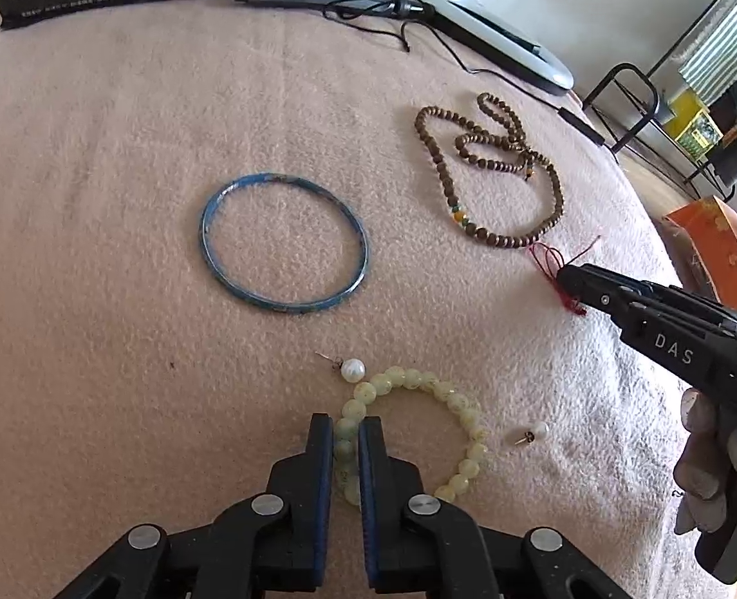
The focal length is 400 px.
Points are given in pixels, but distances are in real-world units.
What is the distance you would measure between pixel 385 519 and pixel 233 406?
2.65 inches

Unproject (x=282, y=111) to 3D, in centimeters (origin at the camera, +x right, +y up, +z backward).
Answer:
(-4.6, 10.5, -19.9)

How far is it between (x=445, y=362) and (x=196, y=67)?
21.8 cm

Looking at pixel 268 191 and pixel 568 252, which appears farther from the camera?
pixel 568 252

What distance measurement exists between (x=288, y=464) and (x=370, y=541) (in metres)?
0.032

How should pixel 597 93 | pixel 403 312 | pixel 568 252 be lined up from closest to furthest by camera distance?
pixel 403 312
pixel 568 252
pixel 597 93

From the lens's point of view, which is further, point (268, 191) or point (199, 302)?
point (268, 191)

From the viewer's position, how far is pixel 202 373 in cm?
12.0

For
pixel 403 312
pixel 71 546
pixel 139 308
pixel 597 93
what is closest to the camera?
pixel 71 546

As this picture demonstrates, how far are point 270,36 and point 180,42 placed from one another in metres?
0.068

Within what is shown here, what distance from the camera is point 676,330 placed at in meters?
0.129

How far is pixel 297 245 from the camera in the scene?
0.519 ft

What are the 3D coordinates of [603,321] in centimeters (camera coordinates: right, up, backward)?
(15.2, -1.1, -22.4)

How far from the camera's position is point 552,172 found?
28.1 centimetres

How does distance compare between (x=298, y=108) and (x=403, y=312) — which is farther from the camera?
(x=298, y=108)

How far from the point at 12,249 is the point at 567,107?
1.804 feet

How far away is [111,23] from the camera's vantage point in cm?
19.6

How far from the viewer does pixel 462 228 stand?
8.03 inches

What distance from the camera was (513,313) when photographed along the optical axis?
7.42 inches

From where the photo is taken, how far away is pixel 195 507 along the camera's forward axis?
99 millimetres

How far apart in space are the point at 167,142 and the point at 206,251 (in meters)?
0.069

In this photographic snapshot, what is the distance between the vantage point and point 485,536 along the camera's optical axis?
0.070m

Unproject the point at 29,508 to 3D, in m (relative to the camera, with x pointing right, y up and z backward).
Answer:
(-0.104, -0.063, -0.075)
